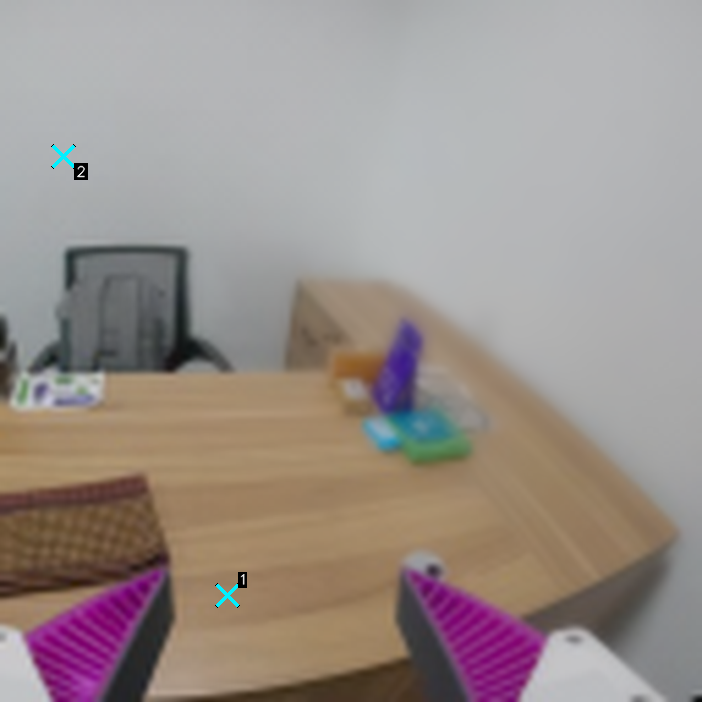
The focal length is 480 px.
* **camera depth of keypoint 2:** 155 cm
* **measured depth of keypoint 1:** 53 cm
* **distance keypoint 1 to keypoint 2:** 179 cm
